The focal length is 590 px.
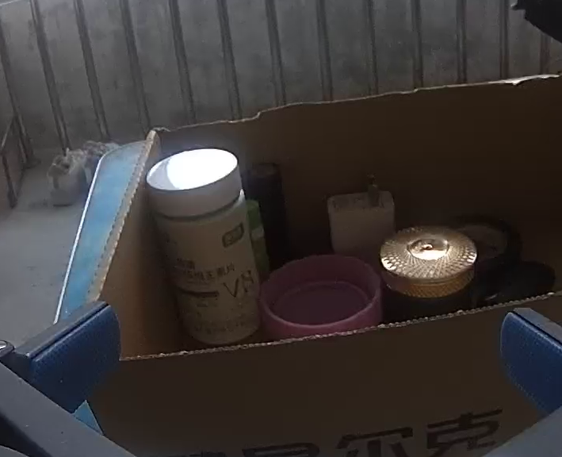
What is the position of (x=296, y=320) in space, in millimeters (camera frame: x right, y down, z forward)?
(11, 69, 443)

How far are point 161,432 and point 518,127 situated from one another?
39.2 cm

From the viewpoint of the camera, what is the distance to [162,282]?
0.419m

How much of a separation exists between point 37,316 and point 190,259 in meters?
0.888

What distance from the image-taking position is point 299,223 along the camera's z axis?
0.512 metres

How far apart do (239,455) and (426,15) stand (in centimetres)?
167.6

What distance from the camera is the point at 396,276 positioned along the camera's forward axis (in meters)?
0.422

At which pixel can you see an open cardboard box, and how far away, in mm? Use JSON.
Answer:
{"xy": [309, 410], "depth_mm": 261}

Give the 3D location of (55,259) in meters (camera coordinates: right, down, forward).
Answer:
(-0.537, 0.080, 1.349)

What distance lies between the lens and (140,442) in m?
0.270

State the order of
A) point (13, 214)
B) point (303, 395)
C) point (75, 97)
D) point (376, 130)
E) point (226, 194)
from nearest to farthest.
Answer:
1. point (303, 395)
2. point (226, 194)
3. point (376, 130)
4. point (13, 214)
5. point (75, 97)

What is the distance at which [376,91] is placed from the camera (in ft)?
5.974

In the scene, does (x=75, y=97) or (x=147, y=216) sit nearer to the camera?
(x=147, y=216)

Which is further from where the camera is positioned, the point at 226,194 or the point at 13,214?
the point at 13,214

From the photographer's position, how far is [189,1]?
167.1 centimetres

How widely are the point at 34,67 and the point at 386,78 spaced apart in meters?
1.117

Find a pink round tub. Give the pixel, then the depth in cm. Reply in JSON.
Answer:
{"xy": [321, 295], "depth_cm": 45.5}

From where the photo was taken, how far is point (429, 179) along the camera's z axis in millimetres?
503

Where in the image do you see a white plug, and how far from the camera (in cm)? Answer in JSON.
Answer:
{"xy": [361, 218], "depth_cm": 48.2}

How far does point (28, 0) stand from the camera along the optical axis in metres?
1.614

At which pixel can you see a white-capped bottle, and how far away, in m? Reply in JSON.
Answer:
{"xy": [206, 251], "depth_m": 0.418}

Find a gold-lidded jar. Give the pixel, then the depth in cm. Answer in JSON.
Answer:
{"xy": [428, 263], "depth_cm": 42.2}
